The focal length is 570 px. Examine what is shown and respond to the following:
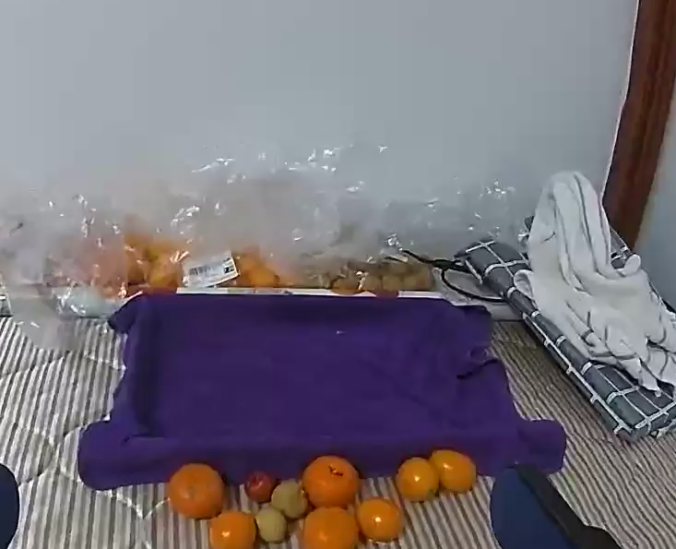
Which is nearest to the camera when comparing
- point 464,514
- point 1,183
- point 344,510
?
point 344,510

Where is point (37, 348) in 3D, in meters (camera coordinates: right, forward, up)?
(-0.298, 0.505, -0.072)

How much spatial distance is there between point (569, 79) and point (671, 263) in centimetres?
31.3

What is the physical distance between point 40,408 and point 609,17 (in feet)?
2.895

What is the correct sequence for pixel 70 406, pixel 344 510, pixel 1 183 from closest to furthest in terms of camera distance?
pixel 344 510
pixel 70 406
pixel 1 183

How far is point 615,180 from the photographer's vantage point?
0.832m

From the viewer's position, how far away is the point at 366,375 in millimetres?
544

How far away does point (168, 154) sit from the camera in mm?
650

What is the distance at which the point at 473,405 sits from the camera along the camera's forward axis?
1.694 ft

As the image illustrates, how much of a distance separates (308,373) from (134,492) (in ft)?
0.678

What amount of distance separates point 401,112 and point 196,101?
0.258 meters

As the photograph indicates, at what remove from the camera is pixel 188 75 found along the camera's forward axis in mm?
612

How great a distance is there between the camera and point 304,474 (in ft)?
1.308

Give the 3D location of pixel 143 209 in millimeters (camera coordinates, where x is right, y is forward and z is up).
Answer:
(-230, 644, 79)

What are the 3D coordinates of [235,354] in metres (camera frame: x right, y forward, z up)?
(-0.099, 0.542, -0.078)

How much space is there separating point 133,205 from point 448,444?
451mm

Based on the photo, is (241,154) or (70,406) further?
(241,154)

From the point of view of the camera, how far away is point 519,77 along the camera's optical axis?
72.5cm

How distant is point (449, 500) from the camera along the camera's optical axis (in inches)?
16.74

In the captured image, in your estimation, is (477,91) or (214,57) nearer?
(214,57)

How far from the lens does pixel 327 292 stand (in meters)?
0.624

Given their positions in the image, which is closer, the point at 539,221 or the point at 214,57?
the point at 214,57
